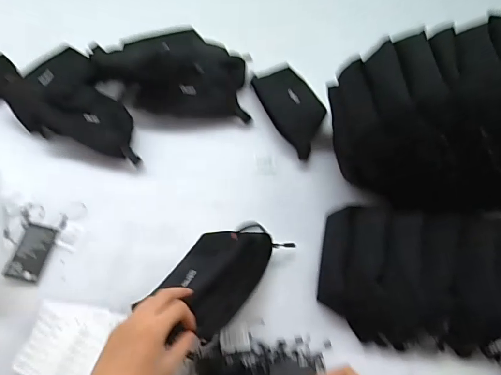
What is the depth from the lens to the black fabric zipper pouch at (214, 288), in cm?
53.5
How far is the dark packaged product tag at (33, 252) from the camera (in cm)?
58.4
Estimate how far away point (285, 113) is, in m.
0.690
